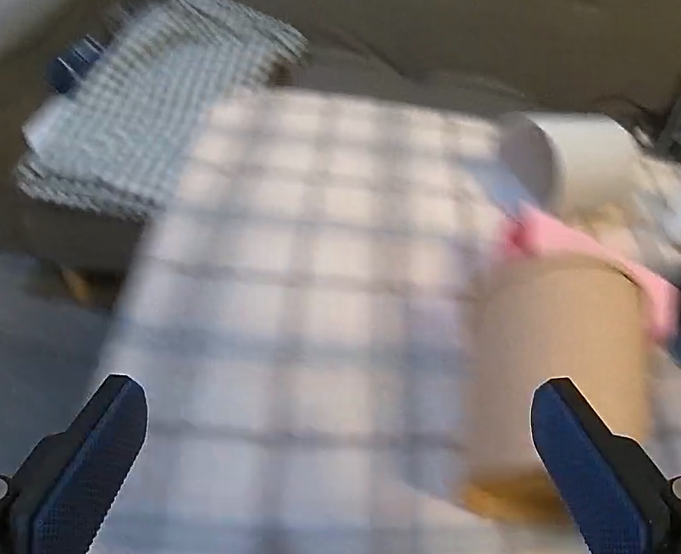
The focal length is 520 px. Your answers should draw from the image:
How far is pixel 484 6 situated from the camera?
862 millimetres

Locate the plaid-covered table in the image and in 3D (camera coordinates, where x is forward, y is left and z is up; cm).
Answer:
(306,304), at (26.7, 1.8, -1.4)

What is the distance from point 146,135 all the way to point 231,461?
0.559 m

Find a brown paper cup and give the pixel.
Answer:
(561, 370)

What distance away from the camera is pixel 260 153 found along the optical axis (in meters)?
0.351

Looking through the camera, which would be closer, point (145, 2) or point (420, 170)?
point (420, 170)

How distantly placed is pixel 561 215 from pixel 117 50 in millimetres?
686

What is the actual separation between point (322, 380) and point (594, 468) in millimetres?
164

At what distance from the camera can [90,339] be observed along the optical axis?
80.1 cm

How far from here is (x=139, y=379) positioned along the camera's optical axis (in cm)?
22.0

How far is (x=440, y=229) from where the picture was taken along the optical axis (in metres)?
0.325

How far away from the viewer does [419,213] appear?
0.332 meters

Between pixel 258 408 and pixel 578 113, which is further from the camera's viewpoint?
pixel 578 113

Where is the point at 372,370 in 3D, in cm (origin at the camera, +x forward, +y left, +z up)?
(24.5, -1.5, -4.5)

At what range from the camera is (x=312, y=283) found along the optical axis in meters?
0.278

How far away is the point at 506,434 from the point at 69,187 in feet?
1.971

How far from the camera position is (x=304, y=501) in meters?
0.196

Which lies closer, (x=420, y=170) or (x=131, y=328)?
(x=131, y=328)

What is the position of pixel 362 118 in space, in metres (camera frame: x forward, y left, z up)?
(0.405, -0.018, 0.127)
